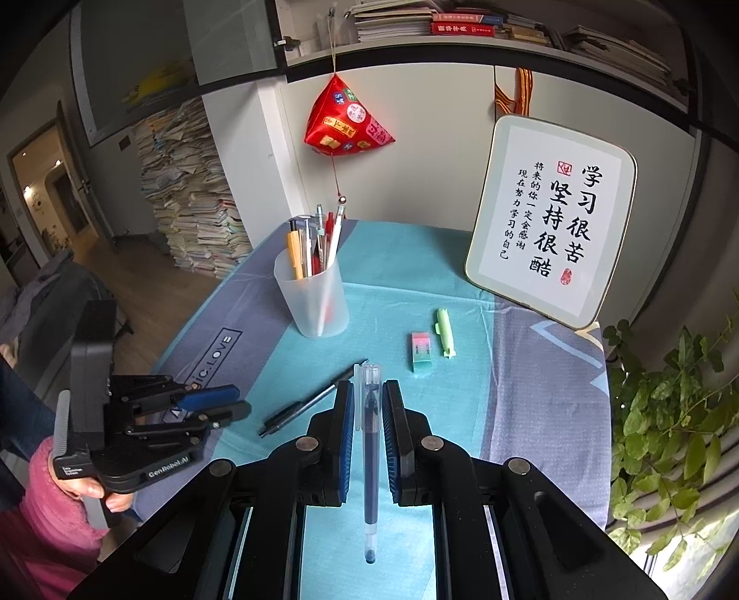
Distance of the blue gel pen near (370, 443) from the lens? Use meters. 0.115
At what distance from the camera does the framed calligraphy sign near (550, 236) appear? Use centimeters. 28.5
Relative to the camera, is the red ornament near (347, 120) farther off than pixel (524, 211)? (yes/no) yes
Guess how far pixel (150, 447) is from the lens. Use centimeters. 13.4
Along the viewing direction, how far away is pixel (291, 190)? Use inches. 29.6
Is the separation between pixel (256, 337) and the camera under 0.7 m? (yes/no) yes
